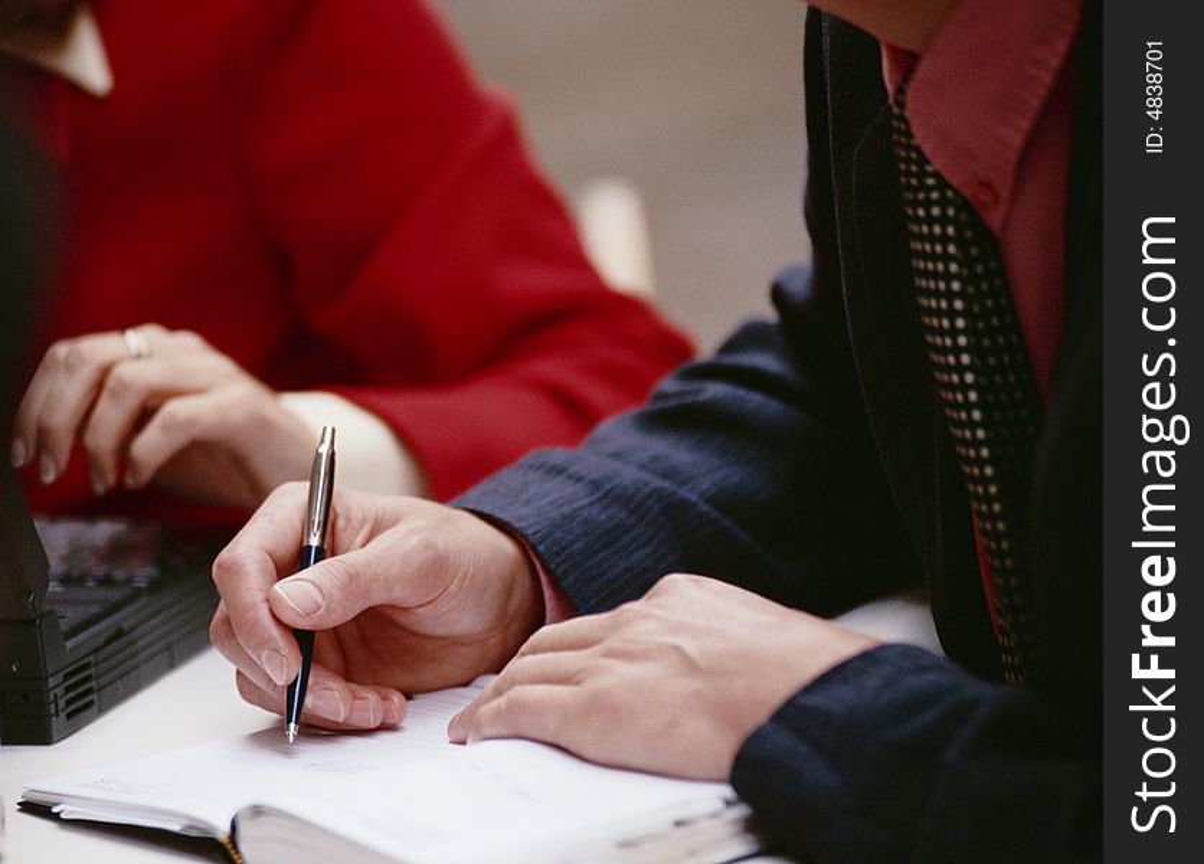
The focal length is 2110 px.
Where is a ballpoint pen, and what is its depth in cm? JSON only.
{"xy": [310, 559], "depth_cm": 85.9}
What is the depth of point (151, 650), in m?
0.946
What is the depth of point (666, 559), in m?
0.939
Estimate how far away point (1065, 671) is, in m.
0.753
